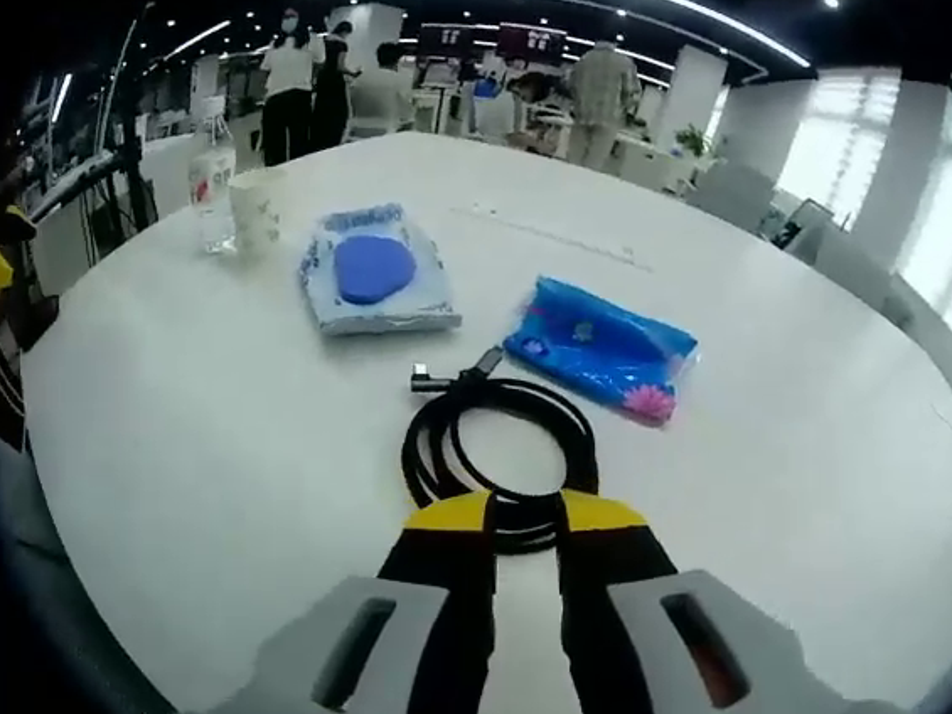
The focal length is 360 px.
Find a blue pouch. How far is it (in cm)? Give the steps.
Pixel: (614, 356)
Endpoints: (523, 318), (674, 380)
Size in pixels = sqrt((674 - 523)^2 + (380 - 318)^2) = 163 px
True size: about 12.3 cm
Distance = focal length * true size / size in pixels = 360 * 12.3 / 163 = 27.2 cm
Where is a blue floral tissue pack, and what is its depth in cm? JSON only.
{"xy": [371, 271], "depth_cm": 28.5}
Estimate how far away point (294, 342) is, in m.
0.22
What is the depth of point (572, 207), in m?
0.58
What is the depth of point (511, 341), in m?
0.26
